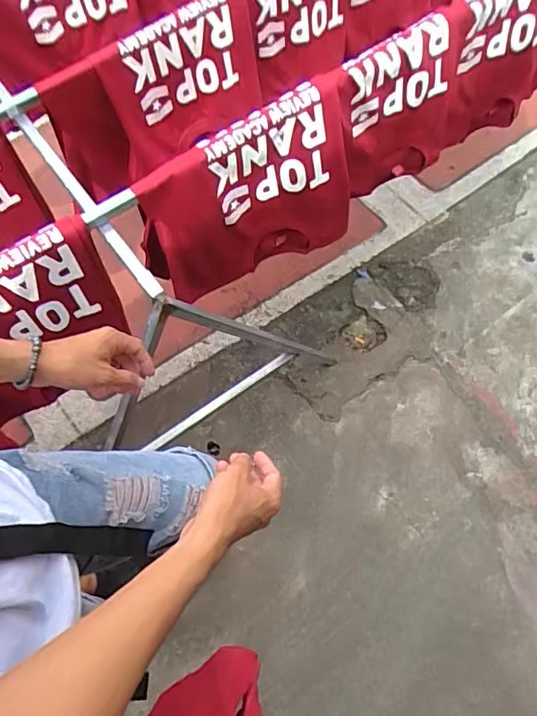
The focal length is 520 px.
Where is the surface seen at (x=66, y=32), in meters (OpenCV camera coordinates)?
(-0.446, -0.719, 1.142)

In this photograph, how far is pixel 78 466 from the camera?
59.3 centimetres

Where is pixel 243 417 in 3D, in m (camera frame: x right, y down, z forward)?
(-0.066, 0.156, 1.356)

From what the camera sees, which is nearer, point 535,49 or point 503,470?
point 535,49

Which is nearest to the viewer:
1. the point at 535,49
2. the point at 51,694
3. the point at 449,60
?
the point at 51,694

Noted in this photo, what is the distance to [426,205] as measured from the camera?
164.7cm

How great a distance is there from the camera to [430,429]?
54.56 inches

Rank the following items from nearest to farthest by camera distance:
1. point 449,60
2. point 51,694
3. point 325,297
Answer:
point 51,694 → point 449,60 → point 325,297

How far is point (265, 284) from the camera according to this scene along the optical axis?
5.140ft

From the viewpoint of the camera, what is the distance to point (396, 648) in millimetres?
1193

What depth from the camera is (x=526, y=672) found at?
1.184 meters

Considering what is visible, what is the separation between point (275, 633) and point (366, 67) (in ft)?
3.929

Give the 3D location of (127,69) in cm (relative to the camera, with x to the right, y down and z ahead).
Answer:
(-26.0, -53.4, 95.6)

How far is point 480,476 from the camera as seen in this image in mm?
1335

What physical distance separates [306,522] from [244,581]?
0.200 meters

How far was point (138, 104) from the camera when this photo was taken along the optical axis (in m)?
1.017

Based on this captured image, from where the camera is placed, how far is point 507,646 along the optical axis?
1198mm

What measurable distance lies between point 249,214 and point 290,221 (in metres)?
0.095

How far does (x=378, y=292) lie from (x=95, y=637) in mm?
1303

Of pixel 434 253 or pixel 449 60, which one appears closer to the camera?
pixel 449 60

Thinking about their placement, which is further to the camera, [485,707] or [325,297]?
[325,297]

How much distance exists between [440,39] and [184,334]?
0.906 m

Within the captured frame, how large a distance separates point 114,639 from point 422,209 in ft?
5.133
